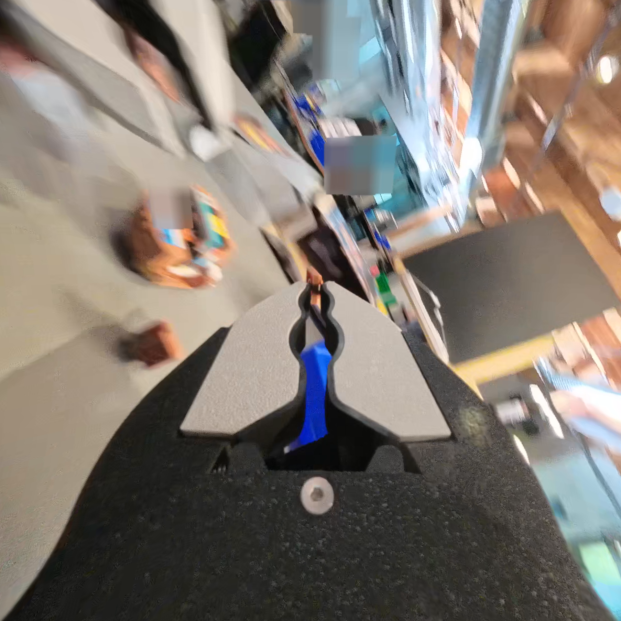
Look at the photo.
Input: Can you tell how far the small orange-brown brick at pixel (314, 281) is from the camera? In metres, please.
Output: 0.132 metres.
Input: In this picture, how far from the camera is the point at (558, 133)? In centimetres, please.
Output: 293.8 centimetres.
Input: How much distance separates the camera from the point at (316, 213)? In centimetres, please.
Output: 46.6 centimetres.
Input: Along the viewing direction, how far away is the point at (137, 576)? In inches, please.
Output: 1.7 inches.
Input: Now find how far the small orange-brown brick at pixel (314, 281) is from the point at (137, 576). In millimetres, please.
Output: 108 millimetres.
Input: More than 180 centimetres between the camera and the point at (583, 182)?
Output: Yes.
